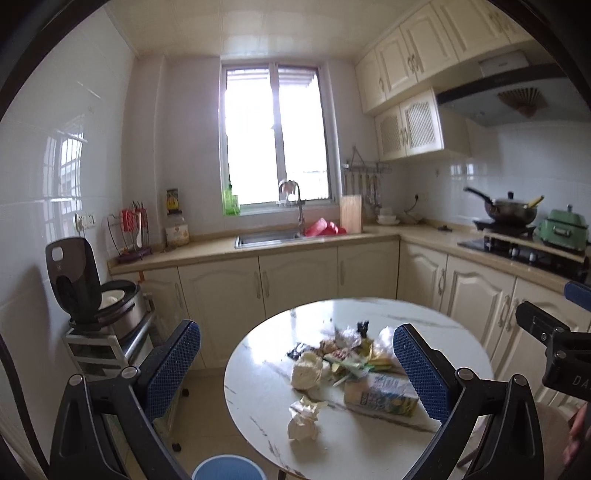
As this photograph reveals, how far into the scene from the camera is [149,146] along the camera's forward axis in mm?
1173

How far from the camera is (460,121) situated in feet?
3.67

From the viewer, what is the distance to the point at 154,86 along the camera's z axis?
107.7 cm

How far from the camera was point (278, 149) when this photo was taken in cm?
167.7

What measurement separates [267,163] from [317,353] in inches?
62.32

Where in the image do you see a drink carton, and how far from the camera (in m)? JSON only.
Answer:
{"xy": [384, 396], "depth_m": 0.281}

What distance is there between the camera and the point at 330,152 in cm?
179.2

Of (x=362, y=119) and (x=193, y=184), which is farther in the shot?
(x=362, y=119)

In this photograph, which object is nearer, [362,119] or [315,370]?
[315,370]

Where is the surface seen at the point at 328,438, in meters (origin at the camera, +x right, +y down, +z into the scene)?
(0.039, 0.239, 0.247)

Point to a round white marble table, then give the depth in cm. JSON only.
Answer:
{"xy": [258, 387], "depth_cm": 35.4}

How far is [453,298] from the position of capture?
3.203ft

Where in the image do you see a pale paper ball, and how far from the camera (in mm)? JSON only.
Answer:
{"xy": [306, 374], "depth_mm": 363}

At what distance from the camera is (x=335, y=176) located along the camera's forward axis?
1816mm

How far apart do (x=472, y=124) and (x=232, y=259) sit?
177.8 cm

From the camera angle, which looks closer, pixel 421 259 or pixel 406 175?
pixel 421 259

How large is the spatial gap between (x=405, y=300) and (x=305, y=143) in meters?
1.41

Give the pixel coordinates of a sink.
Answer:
[269,238]

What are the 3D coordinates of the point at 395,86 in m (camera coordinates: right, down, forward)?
(0.679, -1.229, 1.221)

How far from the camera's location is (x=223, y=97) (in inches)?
57.30

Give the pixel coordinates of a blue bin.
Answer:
(229,469)

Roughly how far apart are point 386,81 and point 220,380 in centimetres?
231.0

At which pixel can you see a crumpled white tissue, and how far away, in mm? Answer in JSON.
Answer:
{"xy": [303, 424], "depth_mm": 260}
